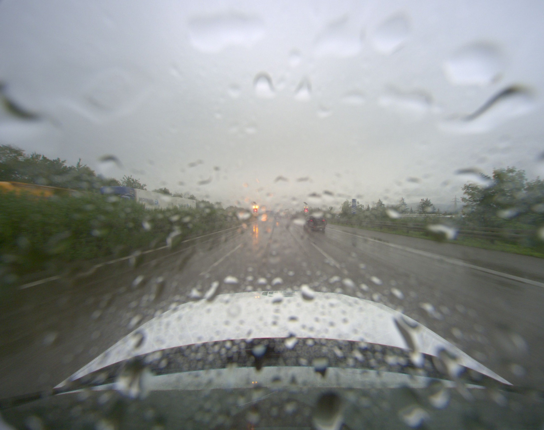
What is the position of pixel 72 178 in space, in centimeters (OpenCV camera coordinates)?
(-2797, -477, 2795)

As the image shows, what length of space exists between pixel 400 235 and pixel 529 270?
9.22 meters

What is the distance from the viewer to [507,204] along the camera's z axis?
1484 cm

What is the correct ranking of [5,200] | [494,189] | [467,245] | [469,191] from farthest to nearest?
[469,191] > [494,189] > [467,245] > [5,200]

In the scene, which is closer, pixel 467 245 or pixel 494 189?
pixel 467 245

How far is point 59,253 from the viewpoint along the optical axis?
6.21m

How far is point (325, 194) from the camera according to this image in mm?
30680

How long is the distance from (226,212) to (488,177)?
1101 inches

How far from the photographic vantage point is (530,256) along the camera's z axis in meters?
7.15

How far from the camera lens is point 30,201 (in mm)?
5711

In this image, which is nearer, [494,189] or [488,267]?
[488,267]

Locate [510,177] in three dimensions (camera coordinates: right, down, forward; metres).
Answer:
(17.98, -2.73, 15.57)

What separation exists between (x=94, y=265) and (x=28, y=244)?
5.16 ft

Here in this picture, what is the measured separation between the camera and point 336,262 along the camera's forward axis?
253 inches

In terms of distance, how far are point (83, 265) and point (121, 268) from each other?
175 cm

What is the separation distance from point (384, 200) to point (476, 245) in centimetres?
1994

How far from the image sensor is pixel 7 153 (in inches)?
932

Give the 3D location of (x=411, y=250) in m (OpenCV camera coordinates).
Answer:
(5.82, 1.54, 8.73)

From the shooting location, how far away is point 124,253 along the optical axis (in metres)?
8.48

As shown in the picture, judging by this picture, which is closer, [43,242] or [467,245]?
[43,242]

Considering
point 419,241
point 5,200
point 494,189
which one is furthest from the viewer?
point 494,189

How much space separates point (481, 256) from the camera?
23.6 feet

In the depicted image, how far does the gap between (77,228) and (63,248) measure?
0.80 m
